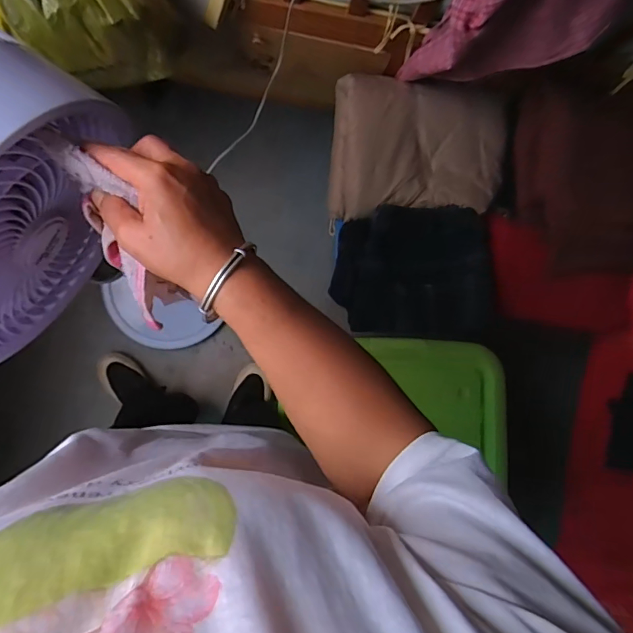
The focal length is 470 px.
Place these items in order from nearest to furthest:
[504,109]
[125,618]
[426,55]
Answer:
[125,618] → [426,55] → [504,109]

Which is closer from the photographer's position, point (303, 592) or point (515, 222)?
point (303, 592)

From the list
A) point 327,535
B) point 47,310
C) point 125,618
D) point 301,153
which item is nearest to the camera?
point 125,618

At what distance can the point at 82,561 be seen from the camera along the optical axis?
20.3 cm

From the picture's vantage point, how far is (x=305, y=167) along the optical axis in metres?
1.248

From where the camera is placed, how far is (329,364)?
0.316 metres

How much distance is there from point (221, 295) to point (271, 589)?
0.178 m

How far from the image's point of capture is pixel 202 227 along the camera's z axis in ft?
1.009

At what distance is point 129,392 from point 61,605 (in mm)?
1066

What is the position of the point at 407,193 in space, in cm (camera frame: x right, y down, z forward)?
(17.3, -23.3, 89.2)

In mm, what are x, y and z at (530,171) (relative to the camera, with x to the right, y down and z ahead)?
(387, -263, 852)

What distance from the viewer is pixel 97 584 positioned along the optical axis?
0.639 ft

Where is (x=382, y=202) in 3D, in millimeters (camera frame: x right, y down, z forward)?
(123, -215, 885)

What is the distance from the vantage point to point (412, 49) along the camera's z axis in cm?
81.0

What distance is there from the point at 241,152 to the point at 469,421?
0.891 metres

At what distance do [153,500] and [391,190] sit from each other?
762mm

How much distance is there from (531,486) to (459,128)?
2.662ft

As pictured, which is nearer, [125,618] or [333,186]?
[125,618]

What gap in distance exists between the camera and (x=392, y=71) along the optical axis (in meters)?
0.902

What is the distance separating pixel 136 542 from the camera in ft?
0.693

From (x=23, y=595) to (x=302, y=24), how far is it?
34.49 inches

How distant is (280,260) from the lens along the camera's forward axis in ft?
4.497

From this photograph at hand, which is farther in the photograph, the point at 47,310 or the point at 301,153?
the point at 301,153
